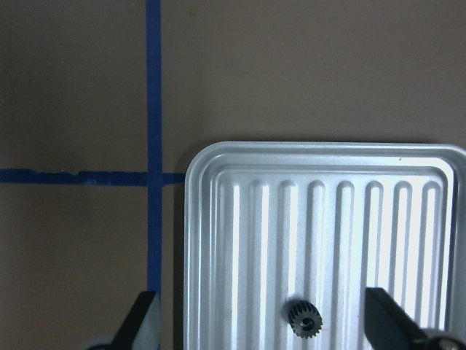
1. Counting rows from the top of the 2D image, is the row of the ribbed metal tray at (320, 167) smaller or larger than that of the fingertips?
smaller
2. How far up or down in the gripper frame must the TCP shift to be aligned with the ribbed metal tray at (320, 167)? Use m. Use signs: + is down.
-0.05
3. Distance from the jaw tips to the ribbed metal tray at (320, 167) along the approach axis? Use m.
0.08
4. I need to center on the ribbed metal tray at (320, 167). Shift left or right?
right
